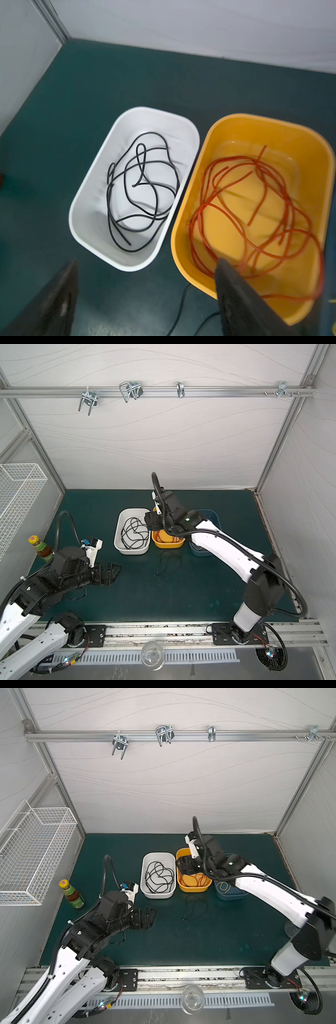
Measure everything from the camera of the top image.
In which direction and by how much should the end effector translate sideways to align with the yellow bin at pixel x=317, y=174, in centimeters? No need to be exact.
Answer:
Right by 24 cm.
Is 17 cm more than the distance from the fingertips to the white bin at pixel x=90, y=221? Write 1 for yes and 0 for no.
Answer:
0
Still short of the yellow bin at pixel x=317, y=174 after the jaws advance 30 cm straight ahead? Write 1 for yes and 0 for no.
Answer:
0
